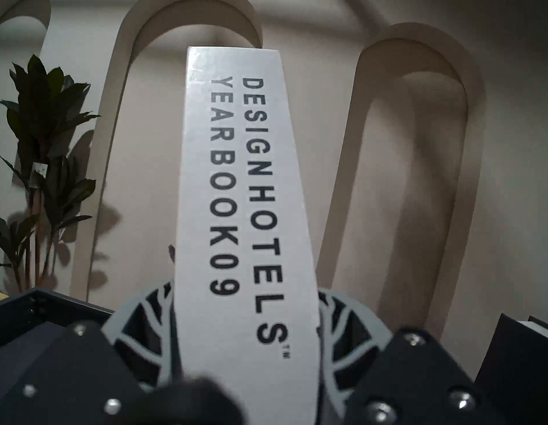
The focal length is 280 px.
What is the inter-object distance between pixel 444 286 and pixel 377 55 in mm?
1386

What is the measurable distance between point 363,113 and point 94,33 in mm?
1589

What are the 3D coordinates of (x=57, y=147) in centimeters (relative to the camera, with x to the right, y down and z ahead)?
(-114.9, -34.2, 131.1)

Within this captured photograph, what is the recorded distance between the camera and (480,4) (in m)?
1.41

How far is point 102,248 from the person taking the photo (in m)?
1.58

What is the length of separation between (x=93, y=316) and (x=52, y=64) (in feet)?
5.43

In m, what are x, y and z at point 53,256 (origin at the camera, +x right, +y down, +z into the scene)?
(-1.214, 0.254, 1.373)

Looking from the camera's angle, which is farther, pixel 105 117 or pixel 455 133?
pixel 455 133

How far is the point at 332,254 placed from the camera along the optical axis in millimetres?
1639

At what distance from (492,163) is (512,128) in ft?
0.87

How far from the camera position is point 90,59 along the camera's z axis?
51.75 inches

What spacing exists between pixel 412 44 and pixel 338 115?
0.77 metres

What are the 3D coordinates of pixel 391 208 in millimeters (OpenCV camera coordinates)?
(685, -20, 1644)

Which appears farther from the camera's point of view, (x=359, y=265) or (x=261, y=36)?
(x=359, y=265)

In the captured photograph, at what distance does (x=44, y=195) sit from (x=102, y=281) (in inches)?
25.25

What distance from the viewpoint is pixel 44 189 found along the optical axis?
1215mm

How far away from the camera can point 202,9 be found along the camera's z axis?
151.7cm

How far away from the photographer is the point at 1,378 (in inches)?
9.88

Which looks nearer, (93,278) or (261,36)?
(261,36)

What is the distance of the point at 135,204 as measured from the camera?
157.5 centimetres

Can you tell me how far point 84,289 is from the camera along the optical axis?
1.55 meters
